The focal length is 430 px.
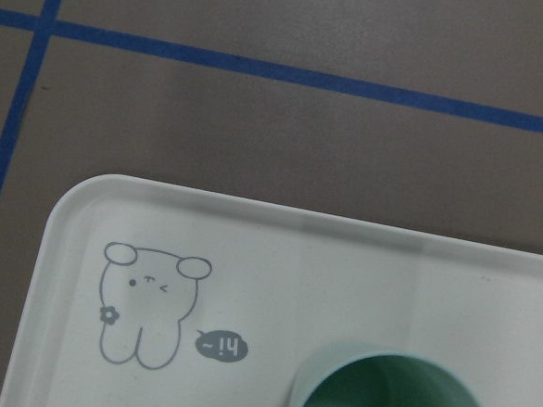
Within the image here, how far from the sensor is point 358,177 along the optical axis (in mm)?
250

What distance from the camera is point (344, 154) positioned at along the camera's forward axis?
0.825ft

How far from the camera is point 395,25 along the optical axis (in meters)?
0.263

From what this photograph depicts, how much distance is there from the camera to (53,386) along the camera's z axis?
225 millimetres

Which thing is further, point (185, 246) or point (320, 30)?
point (320, 30)

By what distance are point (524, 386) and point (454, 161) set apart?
0.130 metres

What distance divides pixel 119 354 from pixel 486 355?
20.1 centimetres

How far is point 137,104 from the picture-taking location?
9.87 inches

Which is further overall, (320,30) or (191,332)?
(320,30)

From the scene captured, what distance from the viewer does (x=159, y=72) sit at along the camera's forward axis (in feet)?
0.833

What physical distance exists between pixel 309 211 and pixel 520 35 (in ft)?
0.574

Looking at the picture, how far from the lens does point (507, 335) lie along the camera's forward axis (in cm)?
23.9

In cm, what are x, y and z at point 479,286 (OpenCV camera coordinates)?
(11.7, 4.7, 24.2)

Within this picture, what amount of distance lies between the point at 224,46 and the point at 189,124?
0.173ft

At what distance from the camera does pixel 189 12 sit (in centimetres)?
26.0

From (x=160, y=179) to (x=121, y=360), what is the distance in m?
0.100

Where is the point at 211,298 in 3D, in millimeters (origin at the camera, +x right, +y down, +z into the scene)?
(-33, 52, 235)

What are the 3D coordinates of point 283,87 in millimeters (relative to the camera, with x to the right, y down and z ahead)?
(7, -69, 255)

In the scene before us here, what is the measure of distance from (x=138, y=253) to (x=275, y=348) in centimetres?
9.1

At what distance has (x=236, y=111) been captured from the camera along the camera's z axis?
0.828ft
